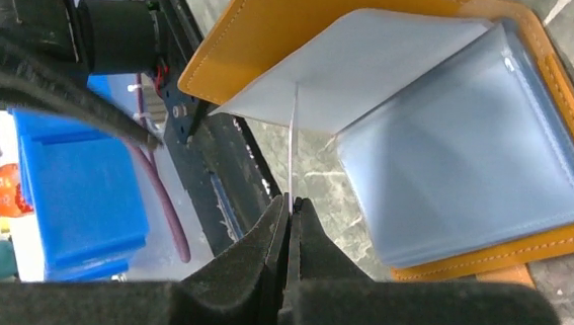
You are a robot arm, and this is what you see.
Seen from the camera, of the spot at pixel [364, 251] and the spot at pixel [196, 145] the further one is the spot at pixel [196, 145].
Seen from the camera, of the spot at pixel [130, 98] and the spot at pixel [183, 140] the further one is the spot at pixel [130, 98].
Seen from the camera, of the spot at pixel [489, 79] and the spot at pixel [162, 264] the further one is the spot at pixel [162, 264].
